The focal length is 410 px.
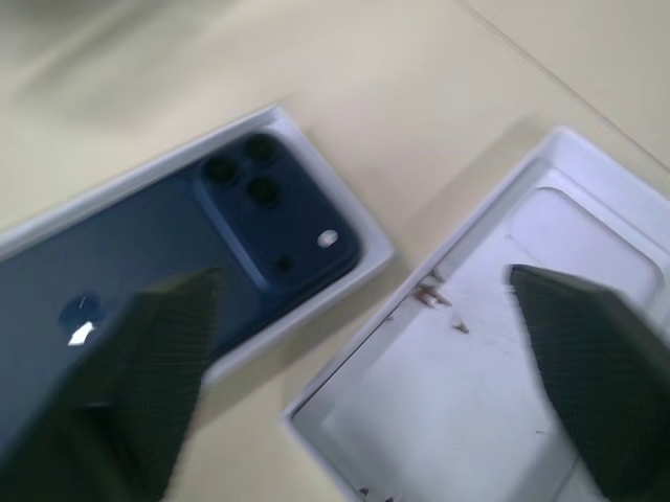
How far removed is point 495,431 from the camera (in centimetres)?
15.7

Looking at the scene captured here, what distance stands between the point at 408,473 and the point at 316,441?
3.6 cm

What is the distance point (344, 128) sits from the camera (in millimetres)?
212

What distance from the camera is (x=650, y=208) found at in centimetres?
19.3

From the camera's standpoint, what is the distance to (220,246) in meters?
0.173

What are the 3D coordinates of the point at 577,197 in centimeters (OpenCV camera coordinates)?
(11.9, -2.6, 19.7)

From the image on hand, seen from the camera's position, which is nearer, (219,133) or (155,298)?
(155,298)

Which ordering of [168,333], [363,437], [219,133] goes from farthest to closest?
[219,133], [363,437], [168,333]

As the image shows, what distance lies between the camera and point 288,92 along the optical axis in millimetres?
219

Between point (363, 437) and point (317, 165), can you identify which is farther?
point (317, 165)

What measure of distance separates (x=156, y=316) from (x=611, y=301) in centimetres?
7.8

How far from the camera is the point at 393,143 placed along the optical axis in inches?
8.26

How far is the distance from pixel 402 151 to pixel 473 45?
0.090 metres

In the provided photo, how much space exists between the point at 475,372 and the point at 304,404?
0.070 metres

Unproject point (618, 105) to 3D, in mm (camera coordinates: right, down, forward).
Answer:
(159, -80, 224)

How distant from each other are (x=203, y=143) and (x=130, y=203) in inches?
1.76

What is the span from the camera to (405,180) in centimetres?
20.1

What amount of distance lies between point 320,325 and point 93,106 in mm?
165

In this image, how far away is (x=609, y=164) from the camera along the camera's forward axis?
205 mm

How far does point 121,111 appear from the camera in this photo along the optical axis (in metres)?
0.211

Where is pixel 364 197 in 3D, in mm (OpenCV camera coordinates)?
(17, -26, 196)

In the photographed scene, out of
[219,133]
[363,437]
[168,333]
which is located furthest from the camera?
[219,133]

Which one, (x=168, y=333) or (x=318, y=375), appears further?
(x=318, y=375)
